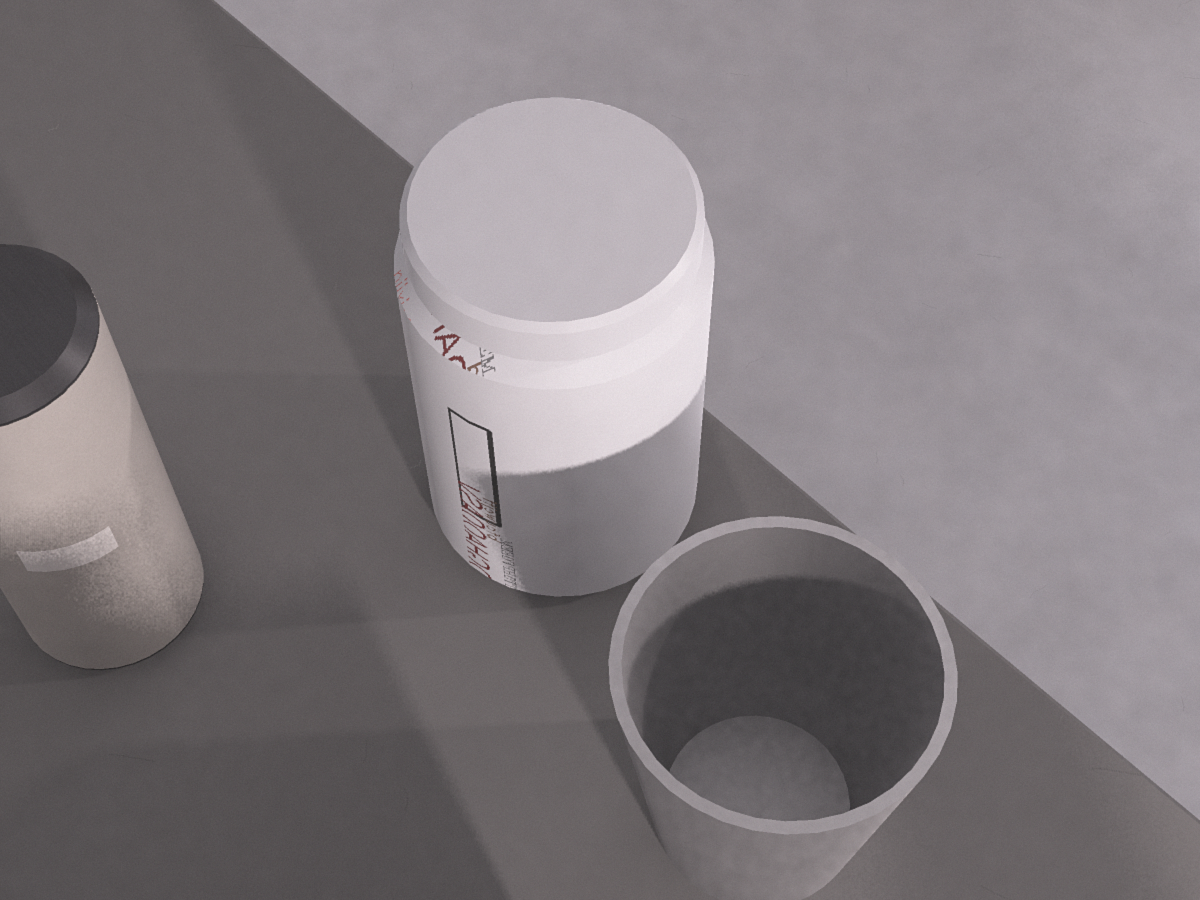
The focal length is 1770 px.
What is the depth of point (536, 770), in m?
0.491
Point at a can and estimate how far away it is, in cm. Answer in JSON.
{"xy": [82, 481], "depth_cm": 42.9}
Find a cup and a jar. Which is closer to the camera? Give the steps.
Cup: pixel (778, 700), depth ≈ 48.8 cm
Jar: pixel (557, 340), depth ≈ 41.2 cm
Depths: 41.2 < 48.8
Answer: jar
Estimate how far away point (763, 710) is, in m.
0.493
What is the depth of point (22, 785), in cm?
49.0
